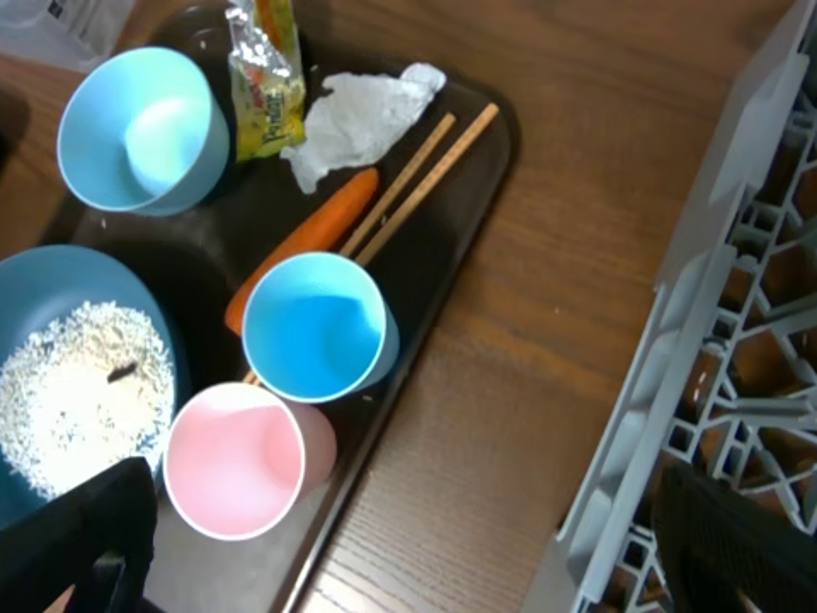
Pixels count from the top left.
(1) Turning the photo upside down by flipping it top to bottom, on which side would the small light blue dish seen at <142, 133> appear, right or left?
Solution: left
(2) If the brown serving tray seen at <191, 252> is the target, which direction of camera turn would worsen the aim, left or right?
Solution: right
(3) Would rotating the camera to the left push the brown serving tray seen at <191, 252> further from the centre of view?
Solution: no
